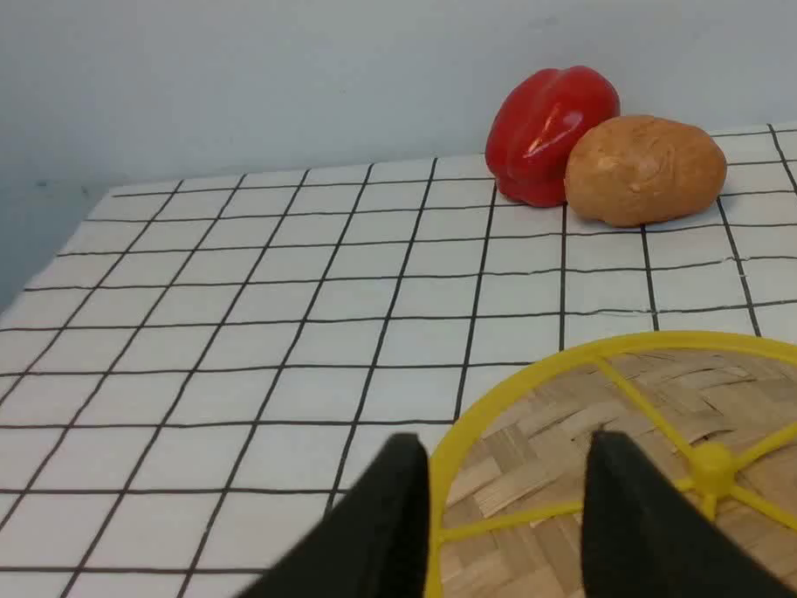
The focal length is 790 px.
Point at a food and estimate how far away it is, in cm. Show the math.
Position in the image: (647, 162)
Endpoints: (566, 171), (724, 171)
Apparent span = 724 - 566 = 158 px
Actual span ≈ 8.6 cm
Depth = focal length · actual span / apparent span = 790 · 8.6 / 158 = 43.0 cm
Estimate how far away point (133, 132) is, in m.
0.548
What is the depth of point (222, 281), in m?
0.449
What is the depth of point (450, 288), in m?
0.421
